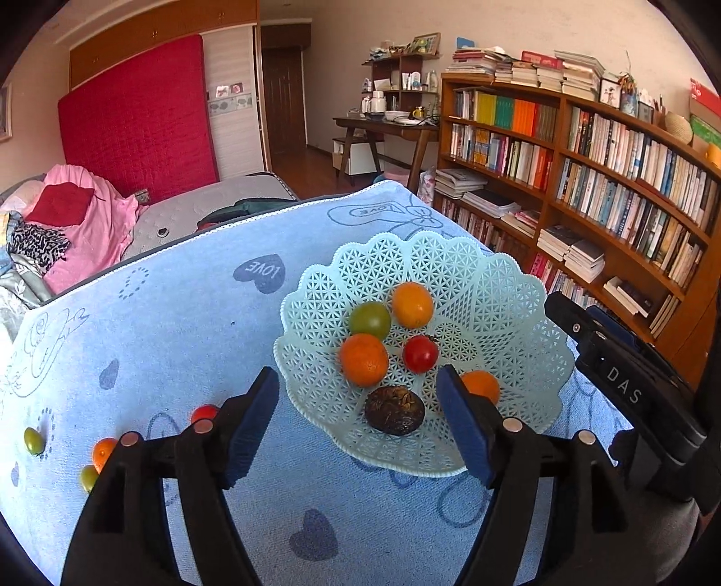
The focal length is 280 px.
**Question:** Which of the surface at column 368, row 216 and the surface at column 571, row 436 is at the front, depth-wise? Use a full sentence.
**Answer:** The nearer to the camera, of the surface at column 368, row 216 and the surface at column 571, row 436, is the surface at column 571, row 436.

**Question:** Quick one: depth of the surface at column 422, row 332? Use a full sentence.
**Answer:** As far as I can tell, the surface at column 422, row 332 is 239 mm from the camera.

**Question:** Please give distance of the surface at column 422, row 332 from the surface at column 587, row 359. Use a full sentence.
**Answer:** distance from the surface at column 422, row 332 to the surface at column 587, row 359 is roughly 154 mm

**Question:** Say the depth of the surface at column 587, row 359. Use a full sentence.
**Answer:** The surface at column 587, row 359 is at a depth of 94 mm.

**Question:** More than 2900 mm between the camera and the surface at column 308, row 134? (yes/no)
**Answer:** yes

